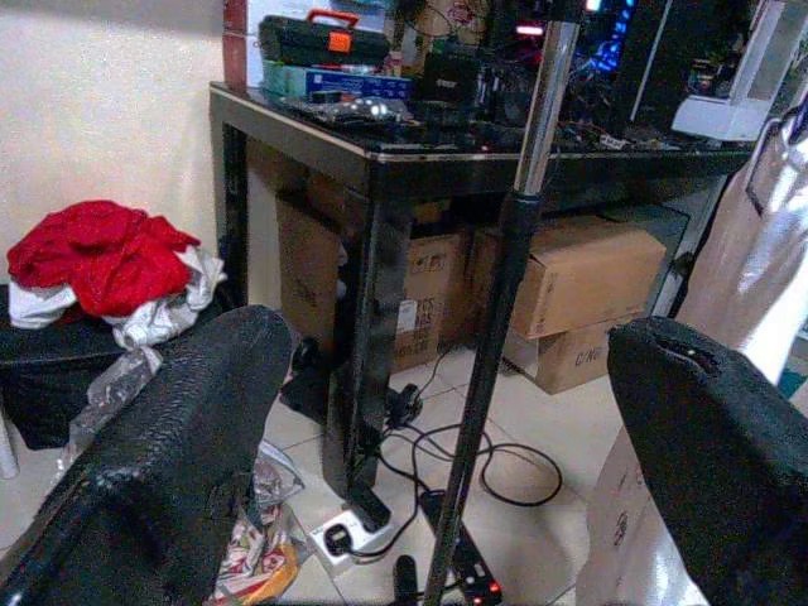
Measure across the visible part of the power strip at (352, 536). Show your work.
Physical size ≈ 7.8 cm
Edge pixels: (339, 515), (361, 551)
Apparent size = √((361 − 339)² + (551 − 515)²) = 42 px
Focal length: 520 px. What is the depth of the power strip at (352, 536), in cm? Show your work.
Distance = focal length × physical size ÷ apparent size = 520 × 7.8 ÷ 42 = 96.6 cm
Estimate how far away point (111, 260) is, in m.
1.091
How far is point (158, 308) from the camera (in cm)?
109.2
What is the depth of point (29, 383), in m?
0.985
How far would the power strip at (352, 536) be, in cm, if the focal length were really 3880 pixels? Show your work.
Distance = focal length × physical size ÷ apparent size = 3880 × 7.8 ÷ 42 = 720.6 cm
